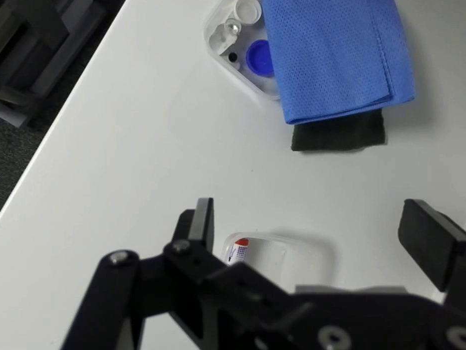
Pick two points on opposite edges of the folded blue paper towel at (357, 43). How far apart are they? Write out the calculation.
Physical size: about 13.2 cm
Edge pixels: (270, 58), (405, 35)
Size in the image = sqrt((405 - 270)^2 + (58 - 35)^2) = 137 px
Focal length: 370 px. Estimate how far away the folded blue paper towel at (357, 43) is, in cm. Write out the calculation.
Distance from the camera = focal length * physical size / size in the image = 370 * 13.2 / 137 = 35.6 cm
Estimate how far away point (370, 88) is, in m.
0.350
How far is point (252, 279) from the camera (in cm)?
9.4
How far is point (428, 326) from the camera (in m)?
0.087
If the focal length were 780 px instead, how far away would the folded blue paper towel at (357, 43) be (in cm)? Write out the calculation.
Distance from the camera = focal length * physical size / size in the image = 780 * 13.2 / 137 = 75.2 cm
